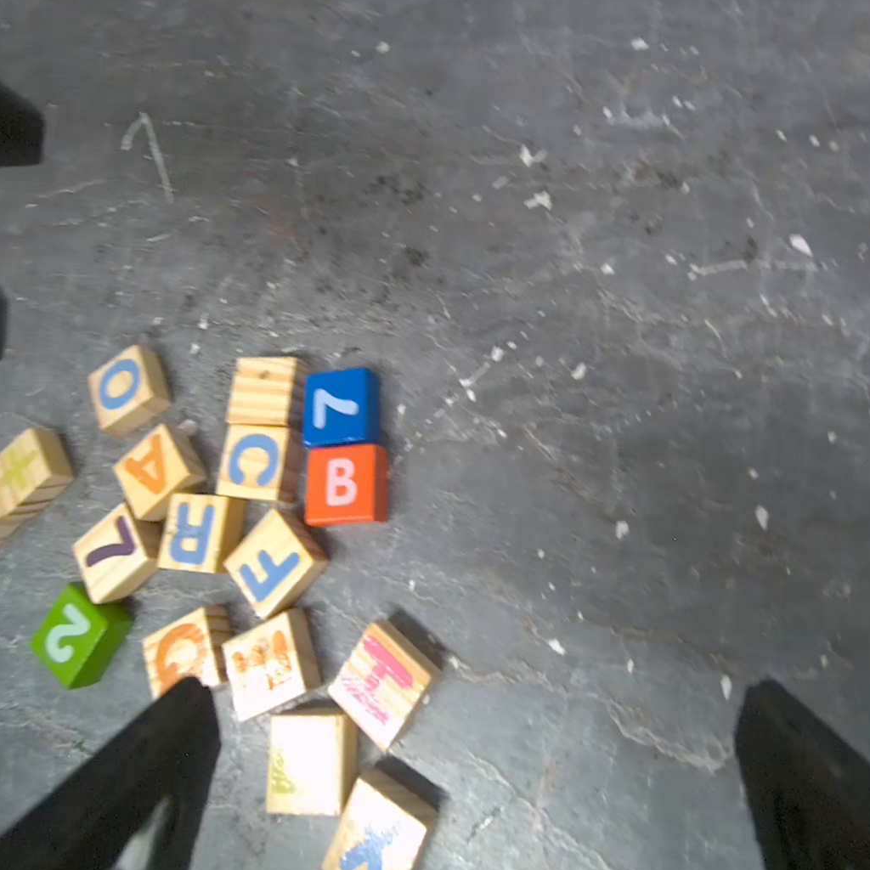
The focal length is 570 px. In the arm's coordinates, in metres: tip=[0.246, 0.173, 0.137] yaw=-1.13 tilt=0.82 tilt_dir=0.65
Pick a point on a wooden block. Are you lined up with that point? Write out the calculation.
Wooden block: pixel (381, 680)
Where the gripper would land if it went straight down: (560, 643)
Gap right in the image ~ -0.065 m
Gap up in the image ~ -0.012 m
Image right, in the arm's axes = (cos(yaw), sin(yaw)) = (cos(-1.13), sin(-1.13)) = (0.427, -0.904)
Image up, in the arm's axes = (-sin(yaw), cos(yaw)) = (0.904, 0.427)
Move = gap right * image right + gap up * image up = -0.065 * (0.427, -0.904) + (-0.012) * (0.904, 0.427) = (-0.039, 0.054) m
Target = tip + move = (0.246, 0.173) + (-0.039, 0.054) = (0.207, 0.227) m
Length of the move = sqrt((-0.039)**2 + 0.054**2) = 0.067 m
Lined up (within 0.02 m)? 0.067 >= 0.02, so no
